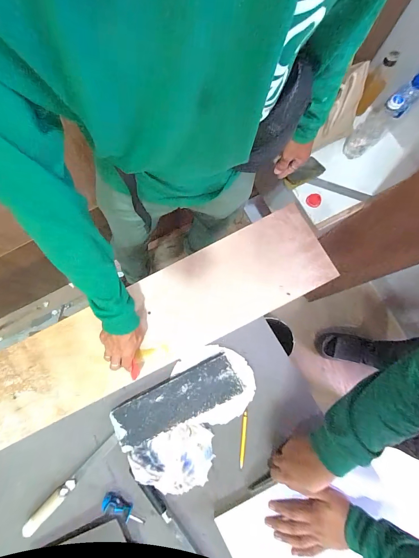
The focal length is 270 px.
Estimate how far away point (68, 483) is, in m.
0.607
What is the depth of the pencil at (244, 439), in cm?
61.6
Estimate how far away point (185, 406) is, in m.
0.603
